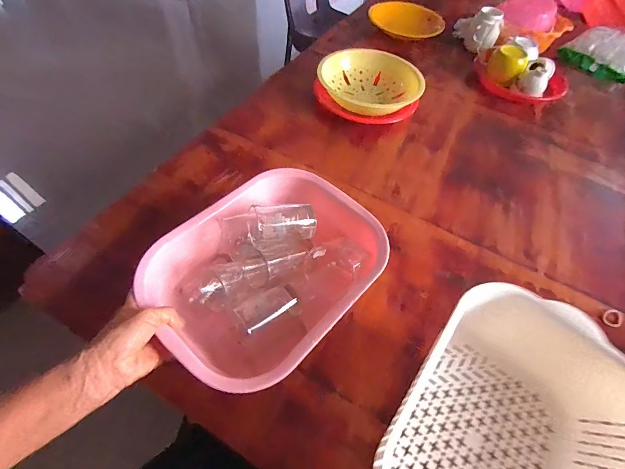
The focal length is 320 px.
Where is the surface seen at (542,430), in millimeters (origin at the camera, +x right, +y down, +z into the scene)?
(276, 235, 385)

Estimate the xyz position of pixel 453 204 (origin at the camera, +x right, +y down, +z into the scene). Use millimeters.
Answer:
(286, -61, 647)

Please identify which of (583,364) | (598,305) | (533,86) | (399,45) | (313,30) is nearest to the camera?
(583,364)

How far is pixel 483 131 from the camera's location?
0.78 metres

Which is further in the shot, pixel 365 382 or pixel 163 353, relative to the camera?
pixel 365 382

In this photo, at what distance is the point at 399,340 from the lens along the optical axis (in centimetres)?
47.3

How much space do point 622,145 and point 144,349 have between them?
108.0cm

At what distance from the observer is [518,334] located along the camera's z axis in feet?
1.31

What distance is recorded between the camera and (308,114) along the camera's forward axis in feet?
2.59

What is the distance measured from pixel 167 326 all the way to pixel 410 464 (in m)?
0.31

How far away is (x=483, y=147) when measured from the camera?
2.452 ft

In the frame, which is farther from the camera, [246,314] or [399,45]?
[399,45]

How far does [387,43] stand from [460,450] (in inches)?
41.76

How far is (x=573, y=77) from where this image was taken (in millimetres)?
983

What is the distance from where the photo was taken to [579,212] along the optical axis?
0.65 metres

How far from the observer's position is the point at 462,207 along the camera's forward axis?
644mm

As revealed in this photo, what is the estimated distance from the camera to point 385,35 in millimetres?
1015

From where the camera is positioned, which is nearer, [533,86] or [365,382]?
[365,382]

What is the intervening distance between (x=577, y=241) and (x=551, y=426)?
0.39 meters

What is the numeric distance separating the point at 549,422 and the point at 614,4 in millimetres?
1365

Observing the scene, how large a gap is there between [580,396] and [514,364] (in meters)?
0.07

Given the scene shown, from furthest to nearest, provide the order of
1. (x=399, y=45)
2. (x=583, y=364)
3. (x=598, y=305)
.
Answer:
(x=399, y=45) > (x=598, y=305) > (x=583, y=364)

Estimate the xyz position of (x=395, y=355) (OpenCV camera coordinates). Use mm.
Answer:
(120, 174, 462)
